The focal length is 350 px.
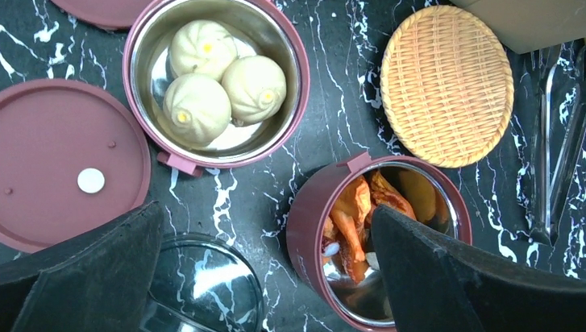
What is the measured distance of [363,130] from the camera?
382 millimetres

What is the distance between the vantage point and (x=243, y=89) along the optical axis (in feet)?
0.937

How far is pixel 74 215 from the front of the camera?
28.5 cm

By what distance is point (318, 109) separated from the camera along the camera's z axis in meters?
0.364

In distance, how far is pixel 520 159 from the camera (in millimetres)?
457

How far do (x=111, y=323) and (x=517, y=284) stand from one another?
0.103m

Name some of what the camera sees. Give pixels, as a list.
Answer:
- clear round lid [202, 293]

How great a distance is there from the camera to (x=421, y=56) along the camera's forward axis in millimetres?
392

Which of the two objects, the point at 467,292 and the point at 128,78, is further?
the point at 128,78

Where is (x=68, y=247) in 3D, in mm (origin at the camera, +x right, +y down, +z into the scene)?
(-60, 22, 89)

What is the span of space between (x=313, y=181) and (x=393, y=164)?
6.8cm

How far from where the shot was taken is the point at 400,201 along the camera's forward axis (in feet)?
1.037

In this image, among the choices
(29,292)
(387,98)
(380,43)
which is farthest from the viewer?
(380,43)

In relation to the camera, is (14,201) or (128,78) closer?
(128,78)

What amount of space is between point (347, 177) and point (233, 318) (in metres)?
0.181

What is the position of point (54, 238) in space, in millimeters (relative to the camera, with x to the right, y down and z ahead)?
(-201, 62, 279)

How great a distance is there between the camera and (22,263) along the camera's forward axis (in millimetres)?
78

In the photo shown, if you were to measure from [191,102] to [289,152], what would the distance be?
12.0 centimetres
